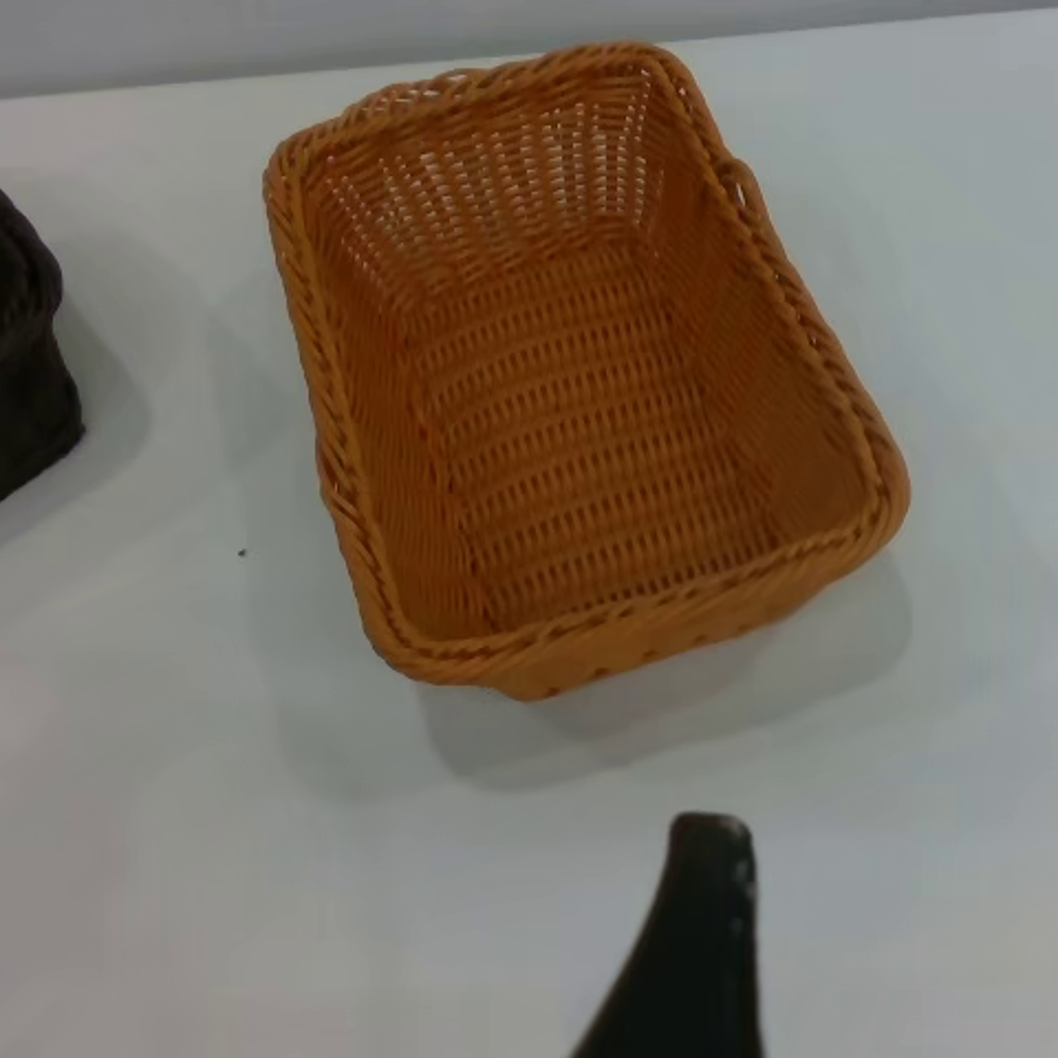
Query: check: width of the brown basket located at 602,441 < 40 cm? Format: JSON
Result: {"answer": true}
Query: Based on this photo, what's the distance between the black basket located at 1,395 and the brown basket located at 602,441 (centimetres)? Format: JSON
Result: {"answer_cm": 24.7}
